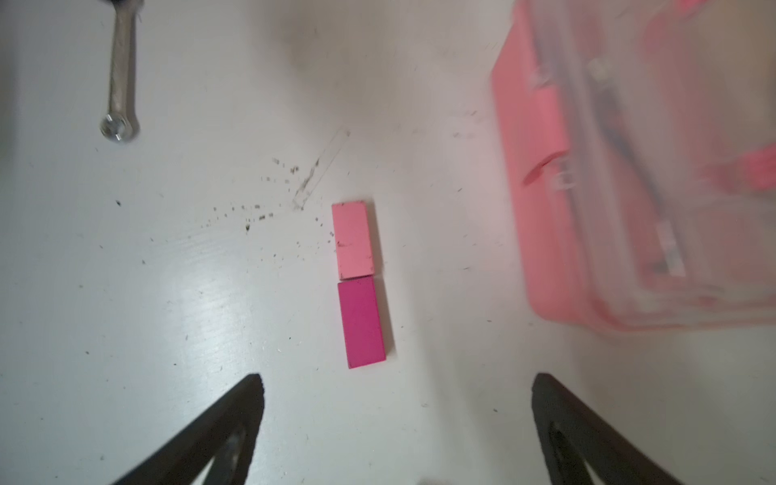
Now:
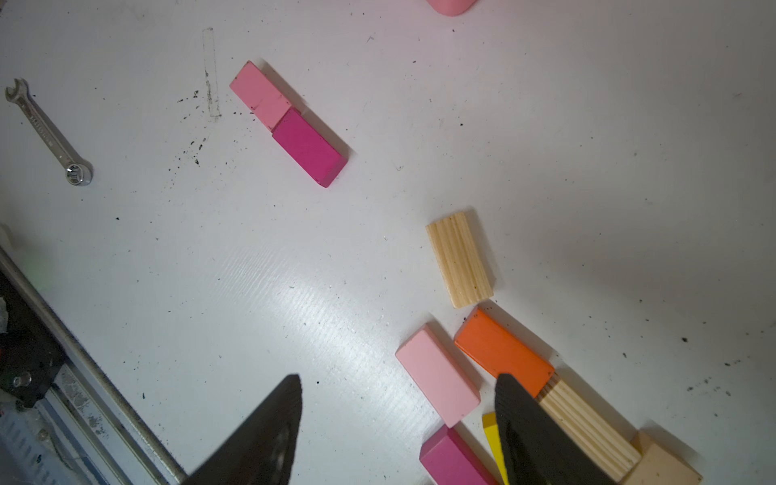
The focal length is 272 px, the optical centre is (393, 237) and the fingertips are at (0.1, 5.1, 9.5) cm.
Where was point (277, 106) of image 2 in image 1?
[360, 263]
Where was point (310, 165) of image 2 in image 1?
[352, 342]
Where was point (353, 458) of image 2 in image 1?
out of view
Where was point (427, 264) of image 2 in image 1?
out of view
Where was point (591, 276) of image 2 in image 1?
out of view
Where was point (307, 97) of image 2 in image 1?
[387, 266]
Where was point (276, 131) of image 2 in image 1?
[344, 283]
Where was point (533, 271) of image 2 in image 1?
out of view
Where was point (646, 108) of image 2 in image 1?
out of view
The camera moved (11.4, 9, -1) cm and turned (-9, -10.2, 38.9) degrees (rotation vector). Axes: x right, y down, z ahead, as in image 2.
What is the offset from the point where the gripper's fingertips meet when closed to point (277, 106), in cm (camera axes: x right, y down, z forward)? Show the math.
Same point in image 1: (360, 263)
Lens distortion: small
Without the rotation = (360, 263) rotated by (9, 10.2, -38.9) degrees = (415, 222)
Shift in x = 415 − 277 = 138 px
Pixels from centre = 415 − 393 = 22 px
Depth = (focal length × move right − pixels from centre × move ahead) ÷ shift = (272 × 11.4 − 22 × (-1)) ÷ 138 = (3100.8 − (-22)) ÷ 138 = 3122.8 ÷ 138 = 22.6 cm
Right of the camera ≈ -9.8 cm
Down from the camera ≈ -10.2 cm
From the fingertips = (right, down, depth) − fingertips = (-9.8, -10.2, 22.6) − (0.1, 5.1, 9.5) = (-9.9, -15.3, 13.1) cm
If I closed now, would that point be between the fingertips? no
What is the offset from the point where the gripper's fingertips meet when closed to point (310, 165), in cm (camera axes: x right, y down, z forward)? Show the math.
Same point in image 1: (352, 342)
Lens distortion: small
Without the rotation = (352, 342) rotated by (9, 10.2, -38.9) degrees = (456, 286)
Shift in x = 456 − 310 = 146 px
Pixels from centre = 456 − 393 = 63 px
Depth = (focal length × move right − pixels from centre × move ahead) ÷ shift = (272 × 11.4 − 63 × (-1)) ÷ 146 = (3100.8 − (-63)) ÷ 146 = 3163.8 ÷ 146 = 21.7 cm
Right of the camera ≈ -6.6 cm
Down from the camera ≈ -5.4 cm
From the fingertips = (right, down, depth) − fingertips = (-6.6, -5.4, 21.7) − (0.1, 5.1, 9.5) = (-6.7, -10.5, 12.2) cm
If I closed now, would that point be between the fingertips? no
